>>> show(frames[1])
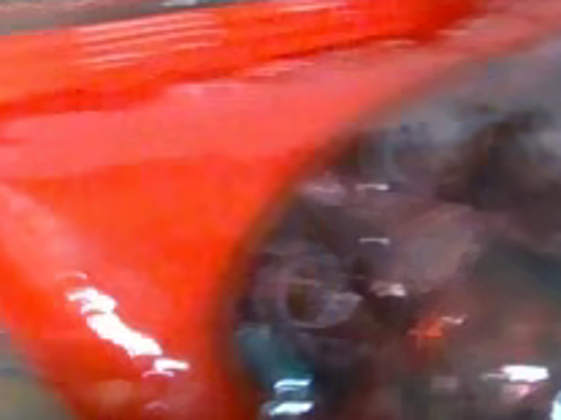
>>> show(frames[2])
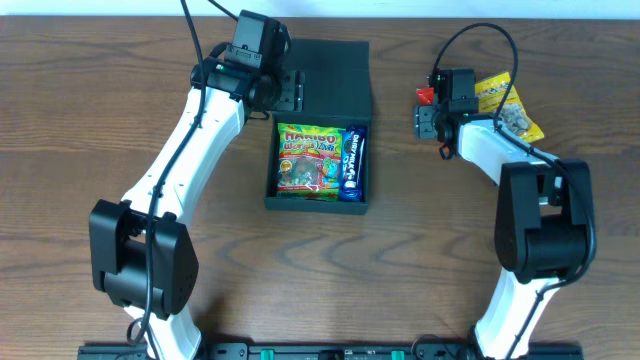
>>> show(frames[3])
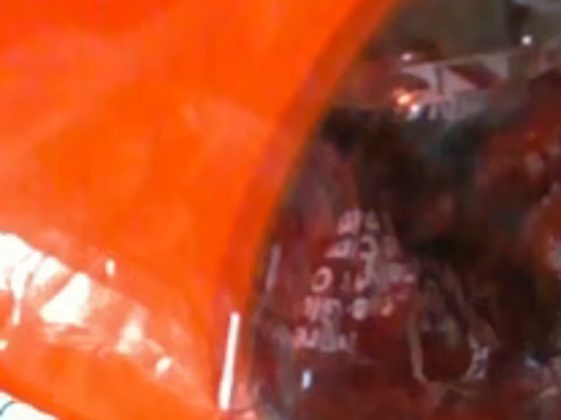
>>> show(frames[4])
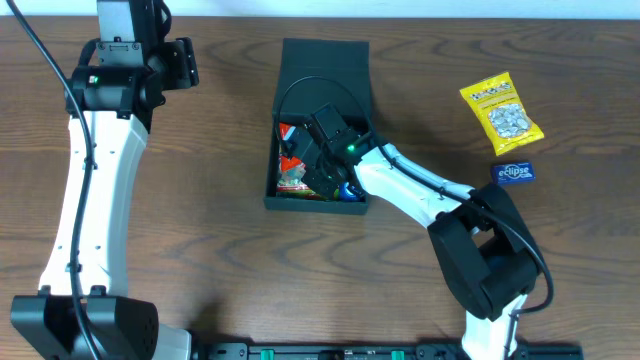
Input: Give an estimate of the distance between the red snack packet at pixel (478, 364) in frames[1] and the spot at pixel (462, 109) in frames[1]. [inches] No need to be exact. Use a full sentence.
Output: The vector from the red snack packet at pixel (478, 364) in frames[1] to the spot at pixel (462, 109) in frames[1] has a length of 1 inch.
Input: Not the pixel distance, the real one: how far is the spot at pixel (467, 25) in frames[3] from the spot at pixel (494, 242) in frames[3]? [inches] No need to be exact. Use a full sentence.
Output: The segment joining the spot at pixel (467, 25) in frames[3] and the spot at pixel (494, 242) in frames[3] has a length of 1 inch.
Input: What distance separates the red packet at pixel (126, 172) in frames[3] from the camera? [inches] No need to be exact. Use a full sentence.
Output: Along the camera's viewing axis, the red packet at pixel (126, 172) in frames[3] is 3 inches out.
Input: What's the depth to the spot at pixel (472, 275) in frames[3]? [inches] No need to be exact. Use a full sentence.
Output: The camera sees the spot at pixel (472, 275) in frames[3] at a depth of 4 inches.
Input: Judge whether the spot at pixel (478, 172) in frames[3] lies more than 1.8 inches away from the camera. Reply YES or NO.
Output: YES
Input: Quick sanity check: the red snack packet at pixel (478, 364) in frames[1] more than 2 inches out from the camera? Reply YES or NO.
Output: YES
